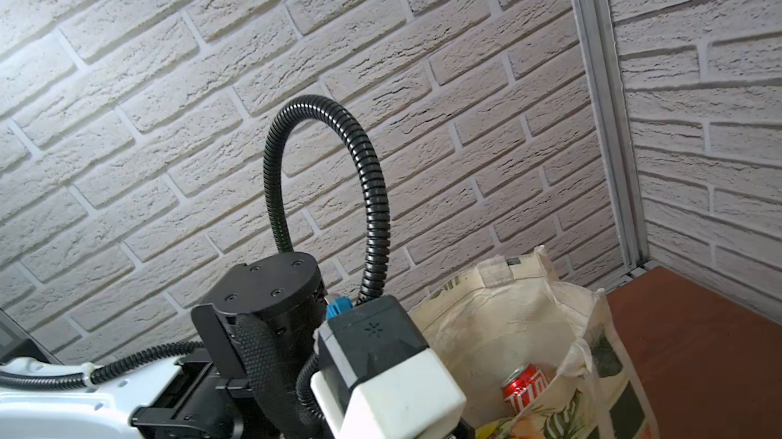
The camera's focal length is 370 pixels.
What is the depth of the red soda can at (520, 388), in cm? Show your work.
True size ≈ 5.7 cm
Edges: (507, 402), (540, 370)
Size in pixels = sqrt((540 - 507)^2 + (402 - 370)^2) = 46 px
Depth = focal length * true size / size in pixels = 370 * 5.7 / 46 = 45.8 cm
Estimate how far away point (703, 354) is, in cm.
51.9
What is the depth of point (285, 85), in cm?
52.9
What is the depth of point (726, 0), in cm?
40.8
